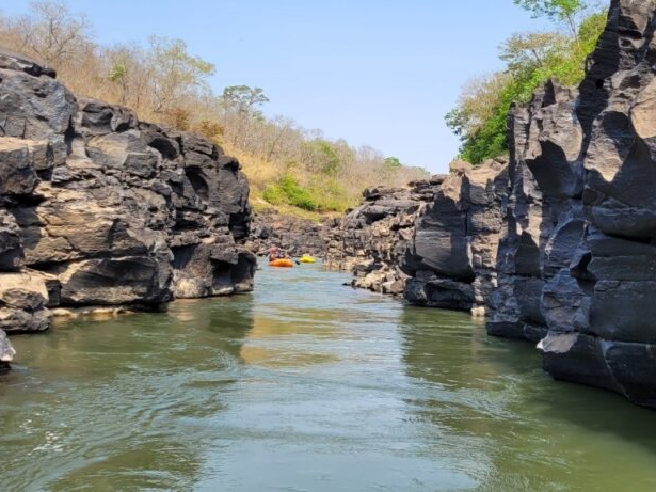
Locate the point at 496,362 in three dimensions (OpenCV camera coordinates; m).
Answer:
(2.35, 1.62, 12.06)

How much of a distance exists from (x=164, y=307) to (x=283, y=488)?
38.8 ft

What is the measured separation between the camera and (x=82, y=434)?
24.2 ft

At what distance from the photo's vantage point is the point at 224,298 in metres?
21.8

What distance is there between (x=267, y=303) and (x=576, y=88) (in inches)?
415

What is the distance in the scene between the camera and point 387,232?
28770 millimetres

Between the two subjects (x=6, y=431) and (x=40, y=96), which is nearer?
(x=6, y=431)

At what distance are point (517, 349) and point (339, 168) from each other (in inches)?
2510

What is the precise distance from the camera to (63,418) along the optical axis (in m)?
7.89

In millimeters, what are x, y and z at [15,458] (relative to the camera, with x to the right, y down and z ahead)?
(-2328, 1583, 6609)

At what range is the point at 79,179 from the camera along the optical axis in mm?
15234

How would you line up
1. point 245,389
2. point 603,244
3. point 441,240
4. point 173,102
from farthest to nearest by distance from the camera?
point 173,102
point 441,240
point 245,389
point 603,244

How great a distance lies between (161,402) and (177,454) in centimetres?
194

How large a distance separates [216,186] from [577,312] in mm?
16316

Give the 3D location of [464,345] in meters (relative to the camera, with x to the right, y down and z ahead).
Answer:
(2.21, 1.60, 14.01)

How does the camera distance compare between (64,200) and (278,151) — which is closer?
(64,200)

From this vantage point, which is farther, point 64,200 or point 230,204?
point 230,204

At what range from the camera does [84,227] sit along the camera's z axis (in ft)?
48.5

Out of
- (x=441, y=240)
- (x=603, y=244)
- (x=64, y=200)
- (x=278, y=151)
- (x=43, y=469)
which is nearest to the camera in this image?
(x=43, y=469)

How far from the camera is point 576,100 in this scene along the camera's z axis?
10622mm

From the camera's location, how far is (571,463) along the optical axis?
6.76m

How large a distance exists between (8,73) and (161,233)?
4.53 m

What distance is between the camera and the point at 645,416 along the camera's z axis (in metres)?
7.95
